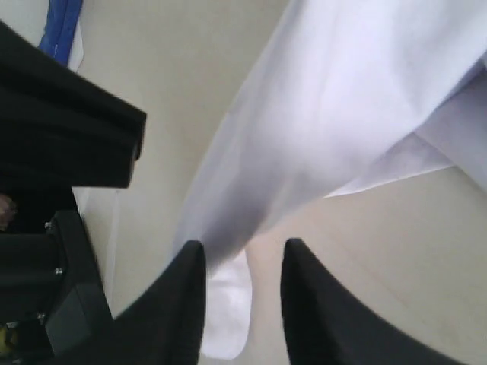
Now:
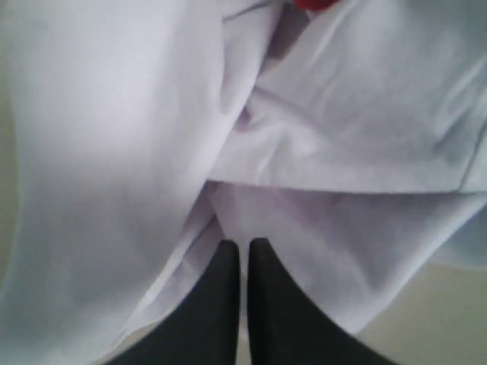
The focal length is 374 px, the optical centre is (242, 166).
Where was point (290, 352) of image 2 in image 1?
on the gripper
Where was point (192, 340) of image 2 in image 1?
on the gripper
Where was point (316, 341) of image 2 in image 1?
on the gripper
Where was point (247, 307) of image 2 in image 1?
on the gripper
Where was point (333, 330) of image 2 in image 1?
on the gripper
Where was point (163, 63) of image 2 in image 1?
out of view
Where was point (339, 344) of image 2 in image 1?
on the gripper
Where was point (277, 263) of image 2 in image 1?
on the gripper
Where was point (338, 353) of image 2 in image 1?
on the gripper
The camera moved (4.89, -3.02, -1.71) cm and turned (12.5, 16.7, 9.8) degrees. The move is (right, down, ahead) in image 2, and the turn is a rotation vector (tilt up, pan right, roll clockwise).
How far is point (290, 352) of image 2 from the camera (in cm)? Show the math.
Match in image 1: it moves with the camera, so can't triangulate
Estimated depth ≈ 6.2 cm
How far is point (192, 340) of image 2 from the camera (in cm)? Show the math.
Match in image 1: it moves with the camera, so can't triangulate
Estimated depth ≈ 6.7 cm
